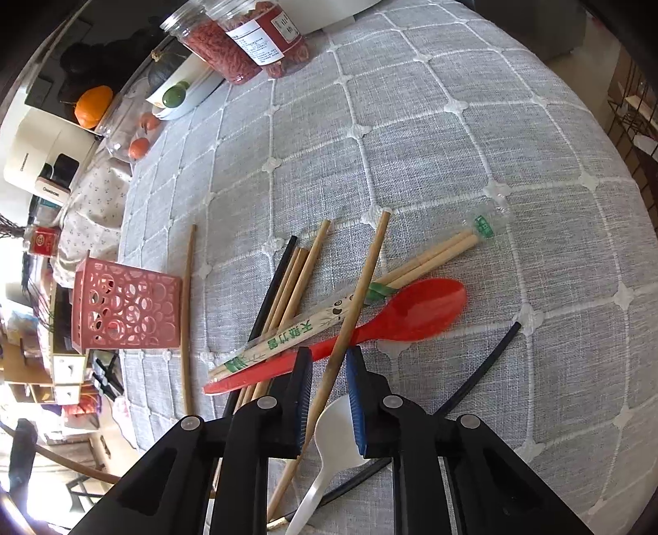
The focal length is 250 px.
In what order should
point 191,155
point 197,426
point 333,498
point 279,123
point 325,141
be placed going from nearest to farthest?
1. point 197,426
2. point 333,498
3. point 325,141
4. point 279,123
5. point 191,155

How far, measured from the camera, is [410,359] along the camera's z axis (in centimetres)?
11.9

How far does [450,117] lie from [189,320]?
25.3 centimetres

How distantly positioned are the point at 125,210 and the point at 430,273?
469 mm

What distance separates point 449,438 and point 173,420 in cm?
25.3

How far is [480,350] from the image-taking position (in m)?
0.105

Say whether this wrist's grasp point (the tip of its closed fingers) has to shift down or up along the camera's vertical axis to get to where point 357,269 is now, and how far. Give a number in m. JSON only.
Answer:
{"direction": "up", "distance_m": 0.047}

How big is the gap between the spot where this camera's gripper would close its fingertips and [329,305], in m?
0.029

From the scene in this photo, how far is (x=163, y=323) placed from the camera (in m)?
0.185

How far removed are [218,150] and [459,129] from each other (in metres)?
0.220

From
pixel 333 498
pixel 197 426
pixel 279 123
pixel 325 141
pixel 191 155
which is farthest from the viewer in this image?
pixel 191 155

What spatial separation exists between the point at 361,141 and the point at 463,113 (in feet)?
0.240

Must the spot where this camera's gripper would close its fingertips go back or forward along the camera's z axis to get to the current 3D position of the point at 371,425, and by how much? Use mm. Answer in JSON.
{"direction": "back", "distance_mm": 57}

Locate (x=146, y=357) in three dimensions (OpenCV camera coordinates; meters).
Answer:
(-0.213, 0.078, 0.228)

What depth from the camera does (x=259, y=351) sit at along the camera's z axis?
14.3 centimetres

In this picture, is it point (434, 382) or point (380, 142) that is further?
point (380, 142)

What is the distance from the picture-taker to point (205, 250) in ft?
0.644

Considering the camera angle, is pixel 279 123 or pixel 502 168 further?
pixel 279 123

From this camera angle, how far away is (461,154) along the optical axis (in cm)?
11.8

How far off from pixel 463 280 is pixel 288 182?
0.429 feet

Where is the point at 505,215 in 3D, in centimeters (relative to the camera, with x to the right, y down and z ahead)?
(9.1, -3.9, 10.5)

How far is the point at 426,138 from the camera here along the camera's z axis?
0.421 feet

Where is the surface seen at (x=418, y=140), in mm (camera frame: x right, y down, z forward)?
(55, -92, 131)

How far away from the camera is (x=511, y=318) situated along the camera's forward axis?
0.100m

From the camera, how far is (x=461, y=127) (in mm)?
119

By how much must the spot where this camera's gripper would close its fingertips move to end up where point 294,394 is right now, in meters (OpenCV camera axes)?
(-0.015, 0.002, -0.041)

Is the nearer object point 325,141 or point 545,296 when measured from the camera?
point 545,296
